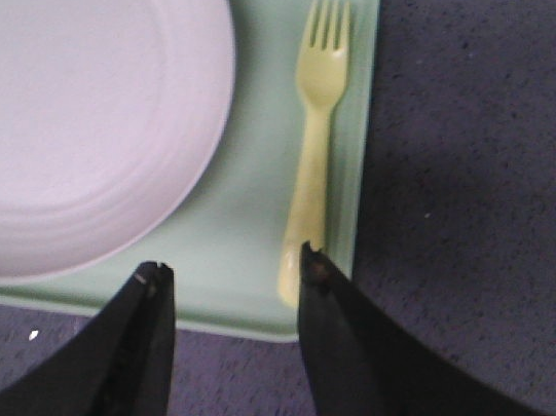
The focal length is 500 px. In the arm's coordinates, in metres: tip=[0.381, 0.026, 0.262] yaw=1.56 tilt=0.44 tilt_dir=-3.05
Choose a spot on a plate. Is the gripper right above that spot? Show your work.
Plate: pixel (73, 76)
Spot straight below the gripper: (248, 240)
Error right in the image ≈ -0.089 m
Error up in the image ≈ 0.087 m
Image right, in the arm's axes = (cos(yaw), sin(yaw)) = (cos(1.56), sin(1.56)) = (0.011, 1.000)
Image up, in the arm's axes = (-sin(yaw), cos(yaw)) = (-1.000, 0.011)
Move = error right · image right + error up · image up = -0.089 · (0.011, 1.000) + 0.087 · (-1.000, 0.011) = (-0.088, -0.088) m
New position = tip + move = (0.381, 0.026) + (-0.088, -0.088) = (0.293, -0.062) m
Length of the move = √((-0.088)² + (-0.088)²) = 0.124 m
Lined up (within 0.02 m)? 0.124 ≥ 0.02, so no
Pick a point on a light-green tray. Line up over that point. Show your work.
Light-green tray: pixel (219, 241)
Spot straight below the gripper: (248, 240)
Error right in the image ≈ -0.015 m
Error up in the image ≈ -0.001 m
Image right, in the arm's axes = (cos(yaw), sin(yaw)) = (cos(1.56), sin(1.56)) = (0.011, 1.000)
Image up, in the arm's axes = (-sin(yaw), cos(yaw)) = (-1.000, 0.011)
Move = error right · image right + error up · image up = -0.015 · (0.011, 1.000) + (-0.001) · (-1.000, 0.011) = (0.001, -0.015) m
New position = tip + move = (0.381, 0.026) + (0.001, -0.015) = (0.382, 0.011) m
Length of the move = √(0.001² + (-0.015)²) = 0.015 m
Lined up to begin with (within 0.02 m)? 0.015 < 0.02, so yes
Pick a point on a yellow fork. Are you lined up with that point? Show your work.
Yellow fork: pixel (322, 69)
Spot straight below the gripper: (248, 240)
Error right in the image ≈ 0.040 m
Error up in the image ≈ 0.086 m
Image right, in the arm's axes = (cos(yaw), sin(yaw)) = (cos(1.56), sin(1.56)) = (0.011, 1.000)
Image up, in the arm's axes = (-sin(yaw), cos(yaw)) = (-1.000, 0.011)
Move = error right · image right + error up · image up = 0.040 · (0.011, 1.000) + 0.086 · (-1.000, 0.011) = (-0.086, 0.041) m
New position = tip + move = (0.381, 0.026) + (-0.086, 0.041) = (0.295, 0.067) m
Length of the move = √((-0.086)² + 0.041²) = 0.095 m
Lined up (within 0.02 m)? 0.095 ≥ 0.02, so no
